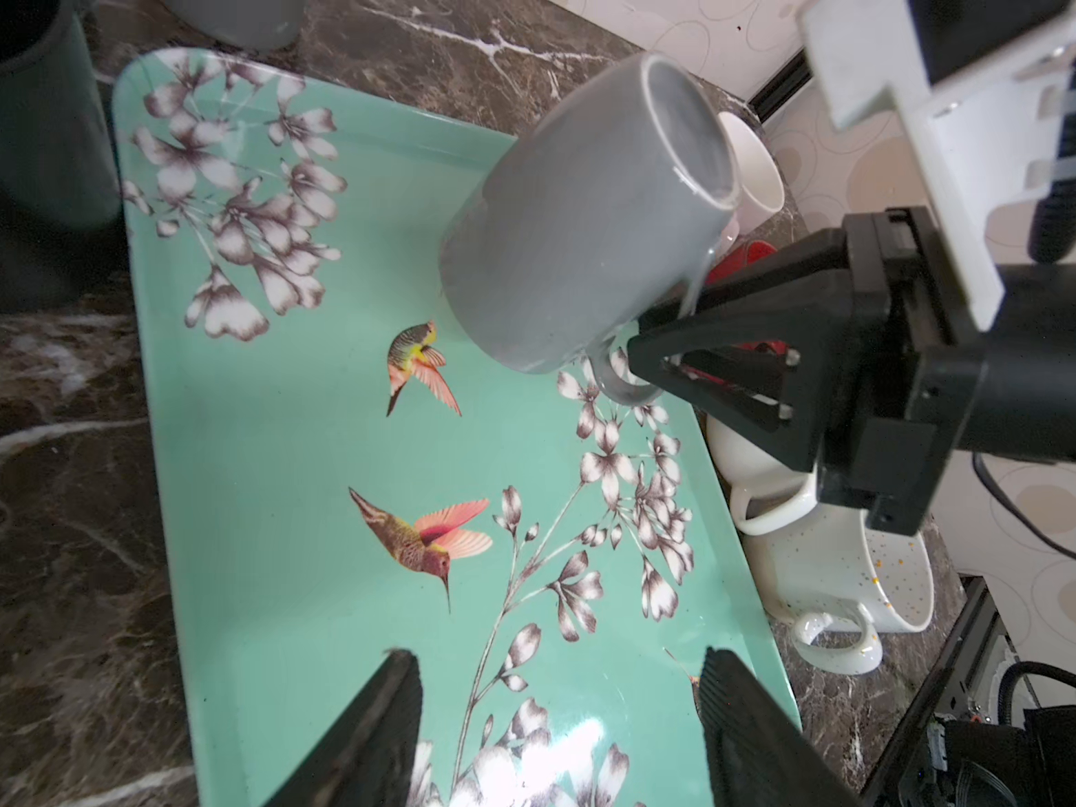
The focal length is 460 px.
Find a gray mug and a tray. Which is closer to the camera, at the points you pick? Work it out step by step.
Gray mug: pixel (571, 221), depth ≈ 15.5 cm
Tray: pixel (265, 464), depth ≈ 19.4 cm
Depths: 15.5 < 19.4
Closer: gray mug
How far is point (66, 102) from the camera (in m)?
0.131
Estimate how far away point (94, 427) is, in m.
0.171
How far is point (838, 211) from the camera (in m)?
0.707
